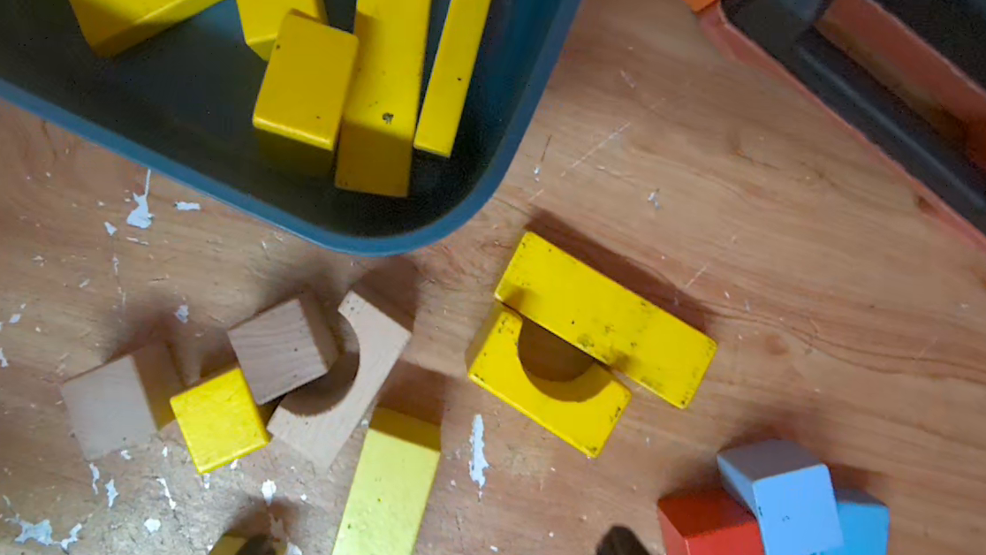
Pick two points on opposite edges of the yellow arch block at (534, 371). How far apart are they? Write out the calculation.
Physical span ≈ 6.1 cm
Edge pixels: (478, 337), (616, 423)
Apparent span = √((616 - 478)² + (423 - 337)²) = 163 px
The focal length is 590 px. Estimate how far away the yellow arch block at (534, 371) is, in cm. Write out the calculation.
Depth = focal length · physical span / apparent span = 590 · 6.1 / 163 = 22.1 cm
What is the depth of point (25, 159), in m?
0.259
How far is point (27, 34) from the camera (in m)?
0.249
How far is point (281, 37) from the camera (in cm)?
21.7
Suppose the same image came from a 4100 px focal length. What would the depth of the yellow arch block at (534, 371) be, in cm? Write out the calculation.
Depth = focal length · physical span / apparent span = 4100 · 6.1 / 163 = 153.4 cm
